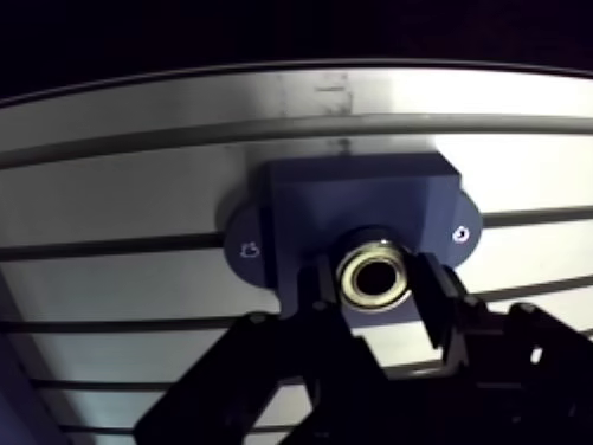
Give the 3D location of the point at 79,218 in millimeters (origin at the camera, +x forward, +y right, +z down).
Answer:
(192, -100, -2)

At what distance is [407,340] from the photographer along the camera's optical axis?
0.246 m

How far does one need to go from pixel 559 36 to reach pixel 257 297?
192mm

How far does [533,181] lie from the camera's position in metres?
0.201

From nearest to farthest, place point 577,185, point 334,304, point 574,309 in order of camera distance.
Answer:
point 334,304 < point 577,185 < point 574,309

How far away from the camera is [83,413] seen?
0.862 ft

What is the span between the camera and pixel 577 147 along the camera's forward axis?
194 millimetres

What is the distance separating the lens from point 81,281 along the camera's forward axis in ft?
0.689

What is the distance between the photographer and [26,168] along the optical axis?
7.00 inches

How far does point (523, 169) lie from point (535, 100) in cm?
3.5

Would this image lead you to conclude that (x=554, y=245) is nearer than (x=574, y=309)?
Yes

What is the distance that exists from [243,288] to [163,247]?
0.043 meters

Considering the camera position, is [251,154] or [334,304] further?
[251,154]

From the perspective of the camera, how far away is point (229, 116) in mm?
176

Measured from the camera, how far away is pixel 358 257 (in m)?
0.172

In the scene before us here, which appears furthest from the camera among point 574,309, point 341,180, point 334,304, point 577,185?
point 574,309

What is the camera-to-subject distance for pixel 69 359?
9.32 inches

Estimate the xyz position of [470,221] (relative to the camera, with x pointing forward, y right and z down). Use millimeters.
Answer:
(199, 80, 0)

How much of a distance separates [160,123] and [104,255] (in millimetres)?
73

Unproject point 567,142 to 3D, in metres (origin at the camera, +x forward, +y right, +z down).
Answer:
(0.192, 0.133, -0.040)

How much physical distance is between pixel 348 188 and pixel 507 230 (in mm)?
101

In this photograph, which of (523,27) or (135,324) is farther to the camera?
(135,324)

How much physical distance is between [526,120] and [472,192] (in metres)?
0.044
